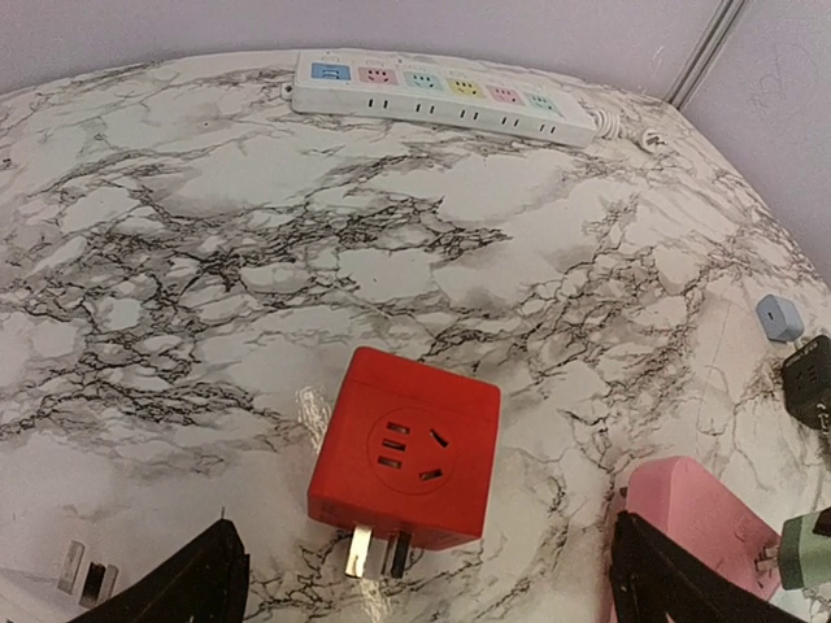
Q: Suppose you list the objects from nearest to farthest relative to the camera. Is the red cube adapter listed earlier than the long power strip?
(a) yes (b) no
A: (a)
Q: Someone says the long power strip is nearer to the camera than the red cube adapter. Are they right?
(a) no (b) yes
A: (a)
